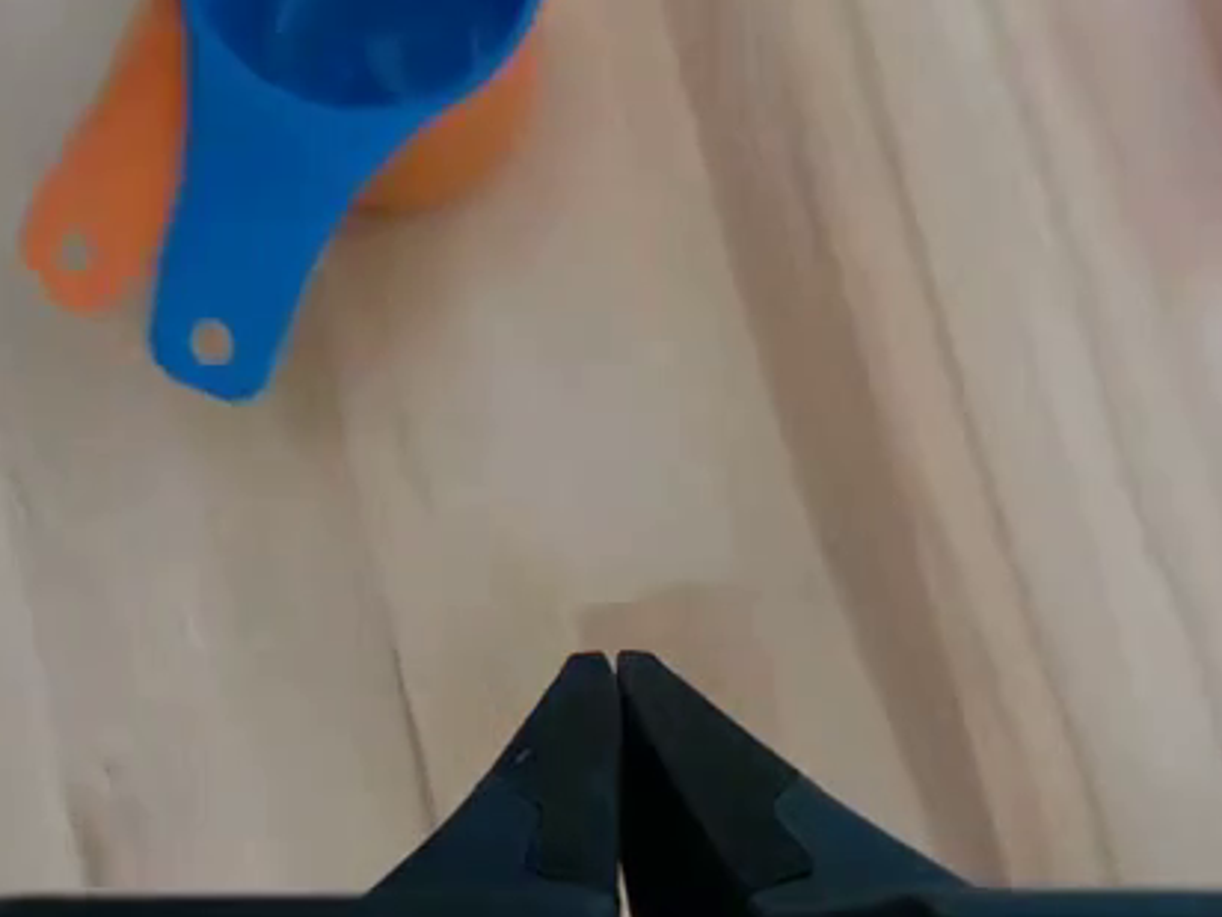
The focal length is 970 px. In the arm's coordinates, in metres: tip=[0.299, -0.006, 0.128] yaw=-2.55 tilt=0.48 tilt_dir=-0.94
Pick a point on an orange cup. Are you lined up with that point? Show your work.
Orange cup: at (105, 194)
Where the gripper would land: (581, 661)
Offset right in the image ≈ -0.106 m
Offset up in the image ≈ 0.102 m
Image right, in the arm's axes = (cos(yaw), sin(yaw)) = (cos(-2.55), sin(-2.55)) = (-0.830, -0.558)
Image up, in the arm's axes = (-sin(yaw), cos(yaw)) = (0.558, -0.830)
Move = offset right × image right + offset up × image up = -0.106 × (-0.830, -0.558) + 0.102 × (0.558, -0.830) = (0.145, -0.026) m
Goal = tip + move = (0.299, -0.006) + (0.145, -0.026) = (0.444, -0.032) m
Distance to move = √(0.145² + (-0.026)²) = 0.147 m
Lined up (within 0.02 m)? 0.147 ≥ 0.02, so no
